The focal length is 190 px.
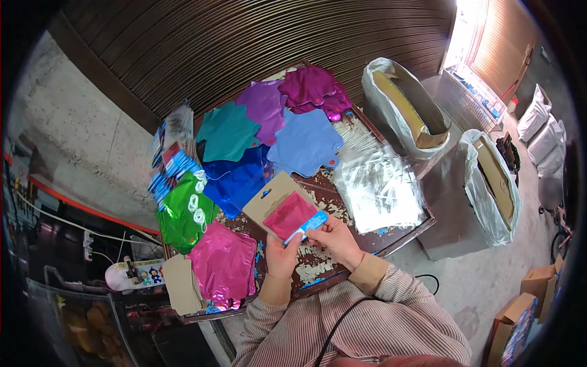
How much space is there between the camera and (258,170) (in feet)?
1.90

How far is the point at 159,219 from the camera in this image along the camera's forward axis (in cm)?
61.1

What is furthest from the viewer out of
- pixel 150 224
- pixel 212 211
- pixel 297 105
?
pixel 150 224

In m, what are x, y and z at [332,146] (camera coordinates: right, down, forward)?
(0.128, -0.106, 0.540)

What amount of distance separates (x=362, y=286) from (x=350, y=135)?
43.0 centimetres

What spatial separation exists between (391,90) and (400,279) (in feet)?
2.48

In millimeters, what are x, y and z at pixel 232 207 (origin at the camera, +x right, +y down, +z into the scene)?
(-176, 75, 564)

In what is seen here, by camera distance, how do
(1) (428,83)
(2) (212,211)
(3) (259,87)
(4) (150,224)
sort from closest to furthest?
(2) (212,211) < (3) (259,87) < (4) (150,224) < (1) (428,83)

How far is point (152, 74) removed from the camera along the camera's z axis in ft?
1.73

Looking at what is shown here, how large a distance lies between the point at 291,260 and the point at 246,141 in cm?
42.8

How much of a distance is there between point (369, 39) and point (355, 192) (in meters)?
1.07

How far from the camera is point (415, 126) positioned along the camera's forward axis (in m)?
0.62

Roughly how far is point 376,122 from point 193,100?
91.7 cm

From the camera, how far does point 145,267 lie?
816 mm

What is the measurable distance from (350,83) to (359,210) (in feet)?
3.16

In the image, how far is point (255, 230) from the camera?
1.724ft

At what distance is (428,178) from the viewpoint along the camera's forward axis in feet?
2.27

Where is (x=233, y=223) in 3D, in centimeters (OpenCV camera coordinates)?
(-16.8, 12.2, 54.4)

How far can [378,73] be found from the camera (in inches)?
29.02

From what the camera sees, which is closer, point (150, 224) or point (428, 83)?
point (150, 224)

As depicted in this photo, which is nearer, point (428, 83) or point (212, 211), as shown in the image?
point (212, 211)

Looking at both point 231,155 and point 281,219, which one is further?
point 231,155

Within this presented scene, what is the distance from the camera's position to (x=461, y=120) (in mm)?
1046
